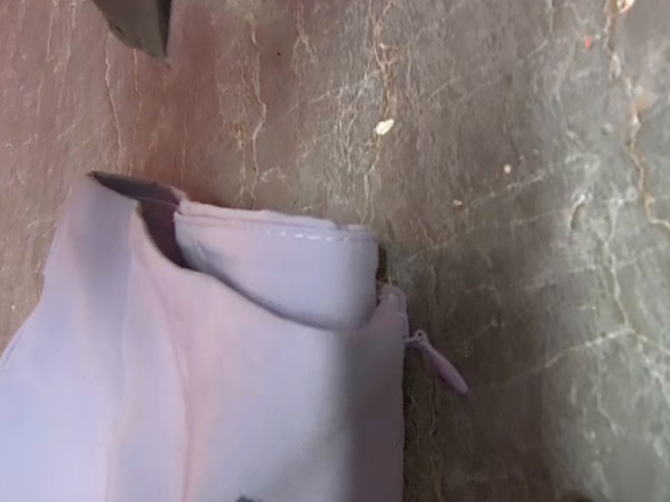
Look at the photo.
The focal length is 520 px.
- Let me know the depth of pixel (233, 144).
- approx. 19cm
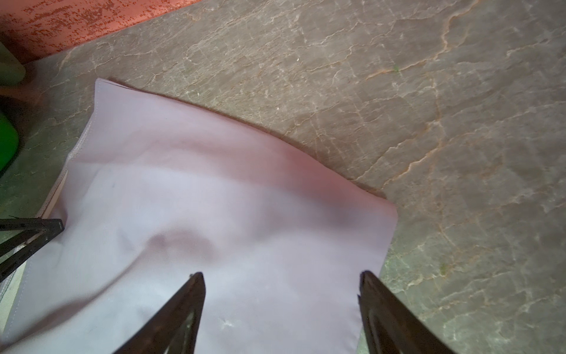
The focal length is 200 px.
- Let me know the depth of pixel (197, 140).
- approx. 24cm
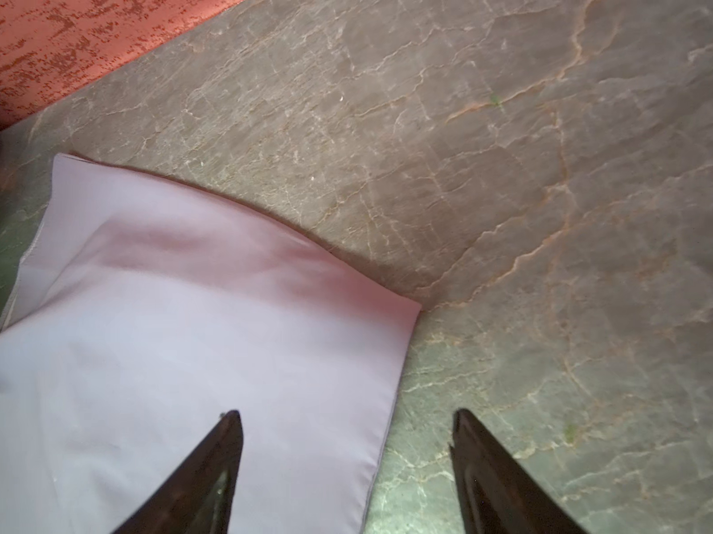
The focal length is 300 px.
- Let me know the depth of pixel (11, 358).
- approx. 27cm
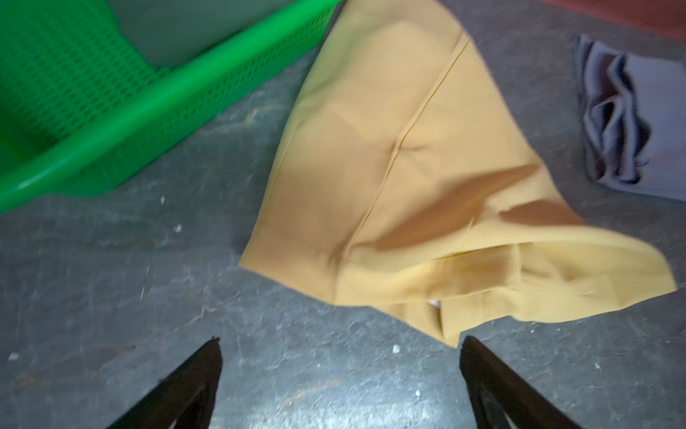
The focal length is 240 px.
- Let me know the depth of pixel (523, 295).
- approx. 22cm
